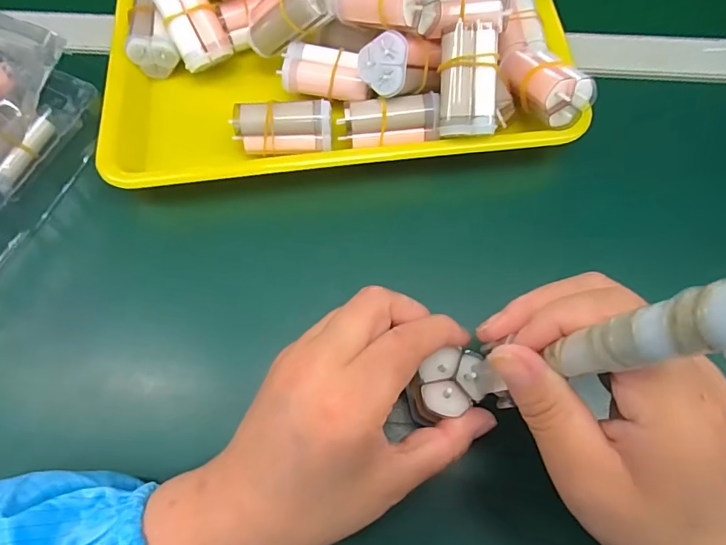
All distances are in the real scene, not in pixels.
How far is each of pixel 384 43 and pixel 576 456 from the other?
9.80 inches

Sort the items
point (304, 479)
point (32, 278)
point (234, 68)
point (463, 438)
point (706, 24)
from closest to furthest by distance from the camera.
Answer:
point (304, 479), point (463, 438), point (32, 278), point (234, 68), point (706, 24)

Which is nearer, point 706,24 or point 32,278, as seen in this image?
point 32,278

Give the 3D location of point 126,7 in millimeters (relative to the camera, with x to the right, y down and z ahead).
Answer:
(-184, -206, 357)

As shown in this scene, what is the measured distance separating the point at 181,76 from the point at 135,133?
6.6 centimetres

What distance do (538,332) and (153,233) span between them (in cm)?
27.2

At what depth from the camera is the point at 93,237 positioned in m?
0.33

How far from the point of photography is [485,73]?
28.9 cm

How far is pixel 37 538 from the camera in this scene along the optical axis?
194 millimetres

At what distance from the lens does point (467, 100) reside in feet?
0.95

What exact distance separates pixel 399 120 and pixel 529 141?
8.7cm

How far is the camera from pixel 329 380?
7.31 inches

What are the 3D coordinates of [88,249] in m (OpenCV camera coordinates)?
(-0.195, -0.016, 0.324)

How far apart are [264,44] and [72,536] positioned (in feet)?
1.05

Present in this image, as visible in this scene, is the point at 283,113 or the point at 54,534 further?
the point at 283,113

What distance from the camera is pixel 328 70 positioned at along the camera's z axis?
324 millimetres

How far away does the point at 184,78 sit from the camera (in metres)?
0.37

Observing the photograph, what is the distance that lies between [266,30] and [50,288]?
0.776 ft

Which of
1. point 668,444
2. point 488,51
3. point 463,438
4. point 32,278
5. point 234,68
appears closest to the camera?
point 668,444

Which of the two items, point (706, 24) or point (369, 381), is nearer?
point (369, 381)

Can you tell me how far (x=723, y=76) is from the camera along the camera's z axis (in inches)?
14.12

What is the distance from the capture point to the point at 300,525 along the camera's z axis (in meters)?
0.19

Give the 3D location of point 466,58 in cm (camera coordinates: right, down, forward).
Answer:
(6.3, -13.1, 28.4)
